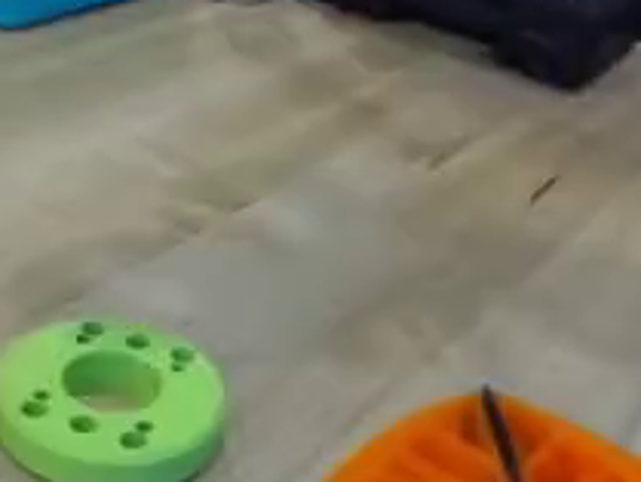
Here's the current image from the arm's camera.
Does the camera see the point at 354,422 from a shorter distance than the point at 470,56? -> Yes
I'd like the distance from the camera to the point at 559,403. -> 0.508 meters
The point at 458,59 and the point at 268,434: which one is nearer to the camera? -> The point at 268,434
Give me the depth of the point at 470,78. -> 0.855 meters
depth of the point at 369,216 -> 0.629 meters
Estimate the true distance between the point at 458,59 and the point at 470,78. -> 0.035 meters
